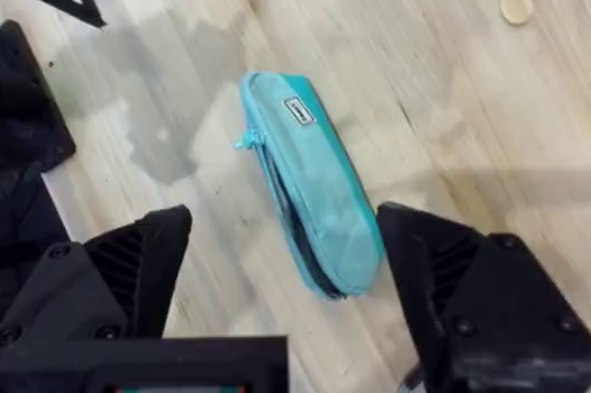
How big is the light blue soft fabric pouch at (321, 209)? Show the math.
Real span ≈ 23.2 cm
Edge pixels: (252, 73), (362, 290)
Apparent span = √((362 − 252)² + (290 − 73)²) = 243 px
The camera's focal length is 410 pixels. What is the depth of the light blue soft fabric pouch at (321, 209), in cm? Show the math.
Distance from the camera = focal length × real span / apparent span = 410 × 23.2 / 243 = 39.1 cm
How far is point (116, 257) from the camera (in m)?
0.148
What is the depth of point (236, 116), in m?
0.467
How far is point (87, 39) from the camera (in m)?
0.522
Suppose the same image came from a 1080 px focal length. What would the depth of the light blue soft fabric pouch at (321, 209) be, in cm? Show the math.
Distance from the camera = focal length × real span / apparent span = 1080 × 23.2 / 243 = 103.1 cm
